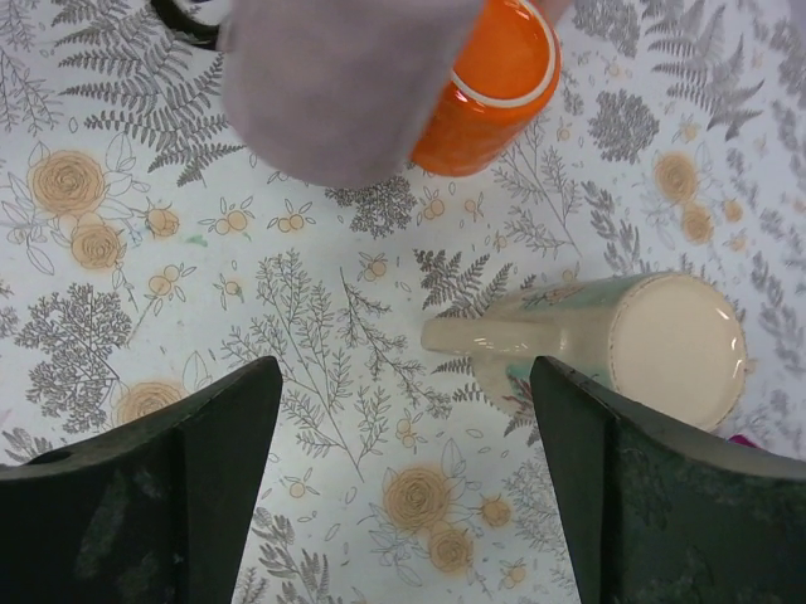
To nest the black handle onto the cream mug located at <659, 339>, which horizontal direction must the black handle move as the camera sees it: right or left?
Right.

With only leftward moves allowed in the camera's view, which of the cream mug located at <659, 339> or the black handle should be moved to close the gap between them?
The cream mug.

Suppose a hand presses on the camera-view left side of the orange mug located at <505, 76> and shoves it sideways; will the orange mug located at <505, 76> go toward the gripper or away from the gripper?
Away from the gripper.

